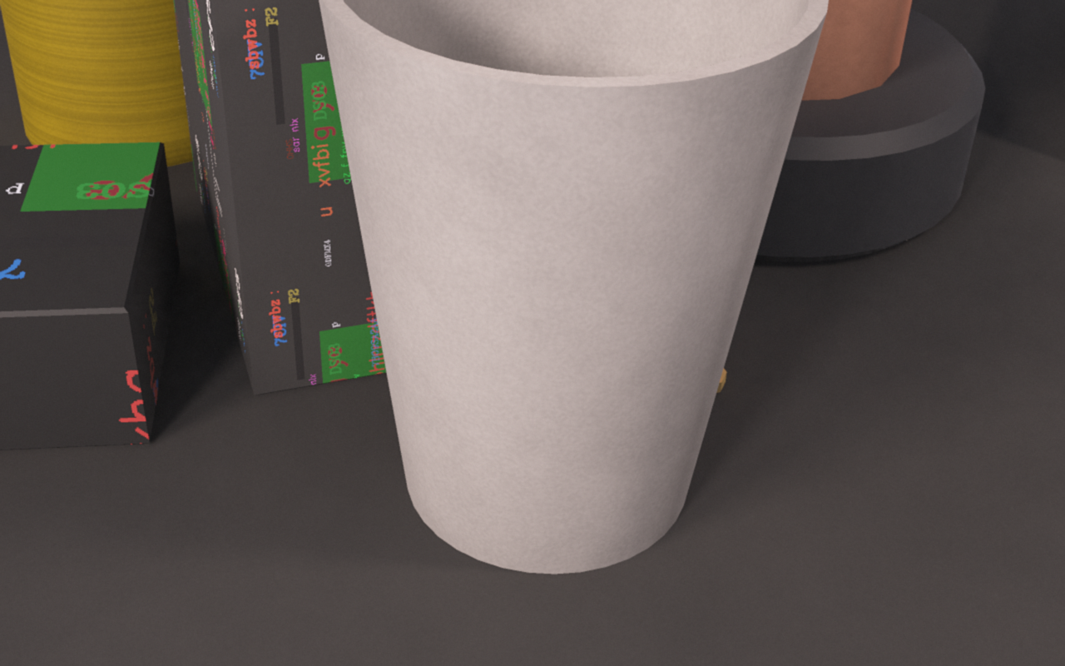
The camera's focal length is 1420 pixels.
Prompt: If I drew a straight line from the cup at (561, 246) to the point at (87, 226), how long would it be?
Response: 0.127 meters

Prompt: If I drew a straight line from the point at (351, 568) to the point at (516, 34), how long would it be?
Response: 0.105 meters

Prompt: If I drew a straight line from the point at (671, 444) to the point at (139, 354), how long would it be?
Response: 0.108 meters

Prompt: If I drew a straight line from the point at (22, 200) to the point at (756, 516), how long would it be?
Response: 0.167 meters

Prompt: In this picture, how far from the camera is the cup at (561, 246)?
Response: 0.212 meters

